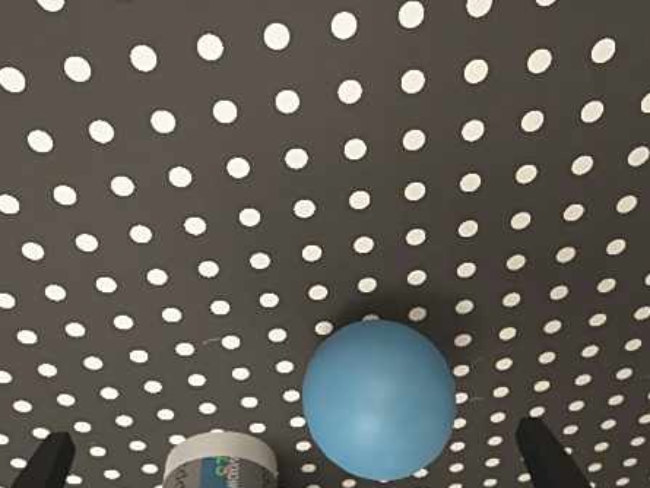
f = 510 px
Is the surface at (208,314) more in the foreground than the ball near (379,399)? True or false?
false
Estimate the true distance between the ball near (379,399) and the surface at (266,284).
I get 0.070 m.
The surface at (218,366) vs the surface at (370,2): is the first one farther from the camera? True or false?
true
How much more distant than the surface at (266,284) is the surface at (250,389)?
0.039 m farther.
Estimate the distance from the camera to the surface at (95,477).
Estimated at 0.298 m.
